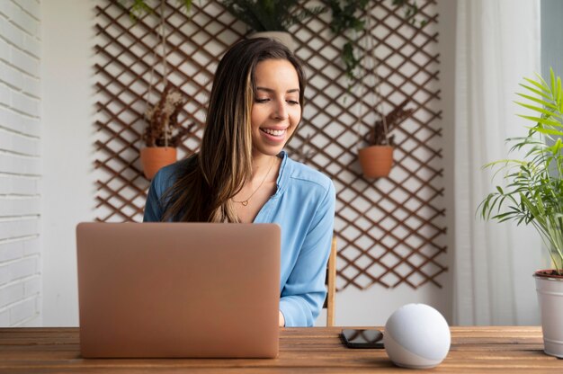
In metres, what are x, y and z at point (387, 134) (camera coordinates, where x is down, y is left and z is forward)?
(-0.25, -0.50, 3.01)

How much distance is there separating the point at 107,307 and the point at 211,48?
2344 mm

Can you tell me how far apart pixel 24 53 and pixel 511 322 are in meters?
2.32

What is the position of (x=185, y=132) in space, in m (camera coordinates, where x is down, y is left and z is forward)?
(-0.26, 0.45, 2.98)

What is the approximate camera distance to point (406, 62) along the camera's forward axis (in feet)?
10.0

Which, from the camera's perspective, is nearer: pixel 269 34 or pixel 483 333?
pixel 483 333

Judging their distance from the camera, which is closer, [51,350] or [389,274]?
[51,350]

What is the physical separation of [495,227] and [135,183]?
5.37ft

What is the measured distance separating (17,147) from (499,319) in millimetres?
2102

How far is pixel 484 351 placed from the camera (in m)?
0.95

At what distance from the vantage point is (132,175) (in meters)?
3.03

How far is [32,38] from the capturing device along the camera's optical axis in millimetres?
2865

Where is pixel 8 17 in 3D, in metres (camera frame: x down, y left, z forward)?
(-0.69, 1.11, 2.58)

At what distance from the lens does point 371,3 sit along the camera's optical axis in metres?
3.06

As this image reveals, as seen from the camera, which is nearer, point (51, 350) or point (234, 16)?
point (51, 350)

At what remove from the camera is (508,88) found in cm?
243

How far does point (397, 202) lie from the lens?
3.06 meters

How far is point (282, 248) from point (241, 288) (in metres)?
0.56

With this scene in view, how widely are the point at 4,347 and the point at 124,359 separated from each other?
0.74 feet

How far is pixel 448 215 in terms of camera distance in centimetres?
306

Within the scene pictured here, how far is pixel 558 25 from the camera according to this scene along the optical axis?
2258 millimetres
